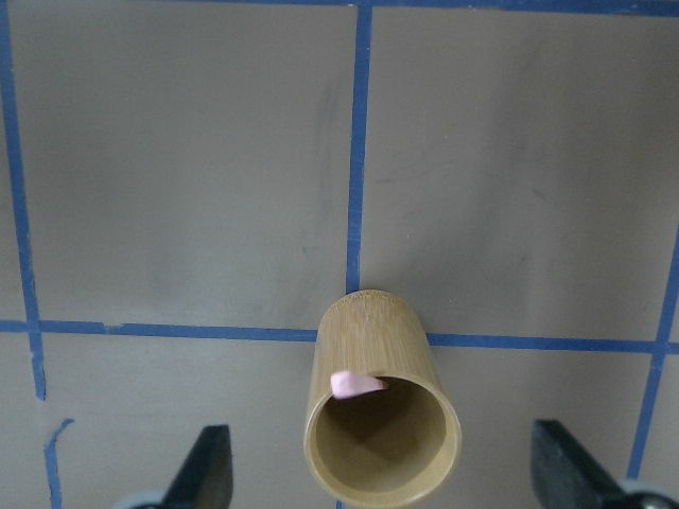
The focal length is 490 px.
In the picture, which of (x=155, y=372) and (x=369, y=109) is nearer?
(x=369, y=109)

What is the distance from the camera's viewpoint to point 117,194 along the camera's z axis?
352 mm

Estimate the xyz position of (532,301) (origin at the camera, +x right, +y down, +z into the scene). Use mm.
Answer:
(140, 38, 368)

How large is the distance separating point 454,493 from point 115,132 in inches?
15.29

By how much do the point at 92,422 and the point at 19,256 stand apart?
0.476 ft

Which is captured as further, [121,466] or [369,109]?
[121,466]

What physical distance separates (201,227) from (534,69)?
10.06 inches

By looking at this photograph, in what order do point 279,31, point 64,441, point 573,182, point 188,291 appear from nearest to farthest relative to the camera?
point 279,31 → point 573,182 → point 188,291 → point 64,441

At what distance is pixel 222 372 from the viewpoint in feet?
1.264

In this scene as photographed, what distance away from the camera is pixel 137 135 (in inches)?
13.44

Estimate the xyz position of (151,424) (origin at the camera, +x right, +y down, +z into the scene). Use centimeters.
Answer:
(-15.8, 14.1, 39.8)

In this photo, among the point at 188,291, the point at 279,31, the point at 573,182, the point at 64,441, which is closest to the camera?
the point at 279,31

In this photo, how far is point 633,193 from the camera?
34.7 cm

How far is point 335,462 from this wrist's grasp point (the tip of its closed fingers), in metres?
0.131

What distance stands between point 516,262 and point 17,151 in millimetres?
366

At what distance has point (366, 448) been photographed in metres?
0.304

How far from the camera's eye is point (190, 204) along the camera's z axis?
0.353 meters

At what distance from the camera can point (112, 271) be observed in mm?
366

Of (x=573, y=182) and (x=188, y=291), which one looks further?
(x=188, y=291)

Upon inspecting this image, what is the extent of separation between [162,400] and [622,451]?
375 mm

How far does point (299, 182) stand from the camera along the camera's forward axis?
13.70 inches

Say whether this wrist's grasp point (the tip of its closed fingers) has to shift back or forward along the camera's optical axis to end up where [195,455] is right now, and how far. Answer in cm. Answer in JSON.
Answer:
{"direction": "back", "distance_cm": 3.6}

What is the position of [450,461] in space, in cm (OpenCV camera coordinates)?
(5.5, 11.0, 25.6)

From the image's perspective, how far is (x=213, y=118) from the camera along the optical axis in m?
0.338

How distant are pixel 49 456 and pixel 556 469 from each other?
42.6cm

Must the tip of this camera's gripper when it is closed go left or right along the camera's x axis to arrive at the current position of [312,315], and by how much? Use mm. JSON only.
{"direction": "left", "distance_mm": 36}

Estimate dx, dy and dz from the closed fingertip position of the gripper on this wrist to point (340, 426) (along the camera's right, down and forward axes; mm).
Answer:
(-14, 52, 153)
